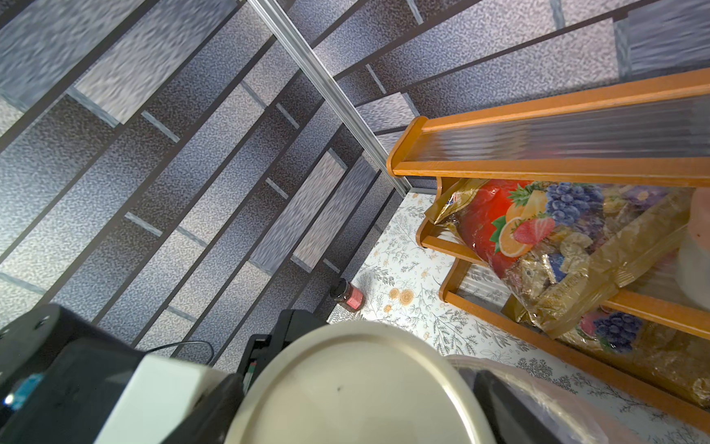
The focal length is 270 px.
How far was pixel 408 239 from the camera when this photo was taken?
75.7 centimetres

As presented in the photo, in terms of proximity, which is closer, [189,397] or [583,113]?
[189,397]

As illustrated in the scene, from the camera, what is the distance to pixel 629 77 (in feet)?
1.164

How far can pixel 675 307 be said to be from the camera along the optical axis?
24.7 cm

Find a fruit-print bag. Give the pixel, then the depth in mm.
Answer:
[512,226], 341 mm

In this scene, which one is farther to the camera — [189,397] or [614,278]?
[614,278]

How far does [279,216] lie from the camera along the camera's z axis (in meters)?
0.716

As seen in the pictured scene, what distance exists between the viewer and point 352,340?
3.35 inches

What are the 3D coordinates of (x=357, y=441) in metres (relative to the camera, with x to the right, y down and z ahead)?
(0.001, 0.056, 0.072)

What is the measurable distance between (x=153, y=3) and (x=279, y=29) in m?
0.236

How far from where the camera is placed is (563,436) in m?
0.171

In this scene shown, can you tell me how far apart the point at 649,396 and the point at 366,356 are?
0.440 m

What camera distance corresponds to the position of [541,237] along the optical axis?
31.4cm

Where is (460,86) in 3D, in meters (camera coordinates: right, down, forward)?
(0.195, -0.232, 0.514)

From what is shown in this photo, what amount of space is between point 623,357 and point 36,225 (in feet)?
3.012

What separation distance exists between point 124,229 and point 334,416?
0.653 metres

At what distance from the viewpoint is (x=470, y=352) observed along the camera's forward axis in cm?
48.6
